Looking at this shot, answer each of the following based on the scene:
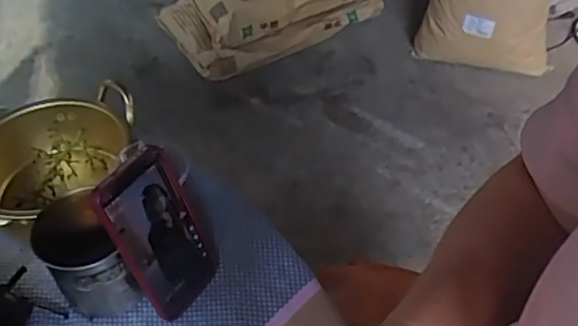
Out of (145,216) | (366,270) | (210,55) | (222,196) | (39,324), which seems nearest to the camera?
(145,216)

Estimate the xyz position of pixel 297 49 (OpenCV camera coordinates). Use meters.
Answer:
(0.033, -0.425, 2.224)

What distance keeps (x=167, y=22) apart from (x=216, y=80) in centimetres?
51.9

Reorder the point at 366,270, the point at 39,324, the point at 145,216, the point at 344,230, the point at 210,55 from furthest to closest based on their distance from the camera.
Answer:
the point at 210,55
the point at 344,230
the point at 366,270
the point at 39,324
the point at 145,216

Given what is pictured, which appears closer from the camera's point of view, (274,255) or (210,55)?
(274,255)

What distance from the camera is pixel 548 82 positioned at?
210.9cm

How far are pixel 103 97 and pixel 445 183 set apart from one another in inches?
50.29

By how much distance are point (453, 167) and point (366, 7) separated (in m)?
0.90

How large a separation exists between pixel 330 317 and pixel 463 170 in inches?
51.52

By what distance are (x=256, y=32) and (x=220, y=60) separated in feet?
0.72

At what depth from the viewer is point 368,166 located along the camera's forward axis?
1820 millimetres

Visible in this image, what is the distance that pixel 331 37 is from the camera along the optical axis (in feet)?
7.56

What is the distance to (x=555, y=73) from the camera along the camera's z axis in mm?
2166

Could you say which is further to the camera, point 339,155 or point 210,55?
point 210,55

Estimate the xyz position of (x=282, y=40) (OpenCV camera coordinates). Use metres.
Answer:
(-0.026, -0.456, 2.222)

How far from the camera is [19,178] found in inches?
25.61

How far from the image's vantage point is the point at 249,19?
213.2cm

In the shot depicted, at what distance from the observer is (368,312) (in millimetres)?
1018

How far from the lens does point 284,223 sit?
66.68 inches

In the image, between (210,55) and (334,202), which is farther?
(210,55)

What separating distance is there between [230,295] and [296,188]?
120.4 cm

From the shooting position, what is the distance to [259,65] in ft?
7.04

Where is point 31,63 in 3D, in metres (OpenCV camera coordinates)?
(-1.002, -0.385, 2.281)
